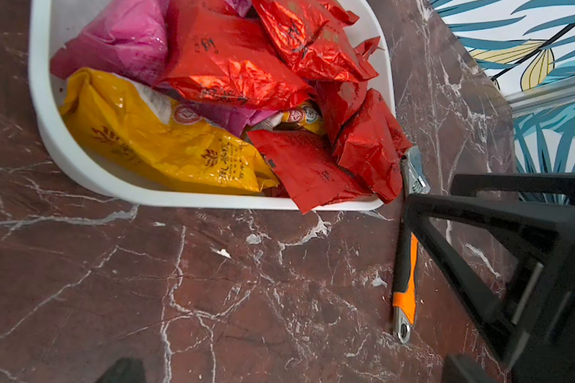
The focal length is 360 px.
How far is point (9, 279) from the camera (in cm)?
16.7
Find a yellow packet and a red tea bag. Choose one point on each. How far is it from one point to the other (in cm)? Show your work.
Yellow packet: pixel (125, 122), depth ≈ 15.4 cm
Red tea bag: pixel (295, 151), depth ≈ 21.2 cm
Gap in the image plane ≈ 7.3 cm
Depth gap = 21.2 - 15.4 = 5.8 cm
Distance = sqrt(gap in the image plane^2 + depth gap^2) = sqrt(7.3^2 + 5.8^2) = 9.3 cm
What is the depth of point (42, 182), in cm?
18.1
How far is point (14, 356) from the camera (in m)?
0.164
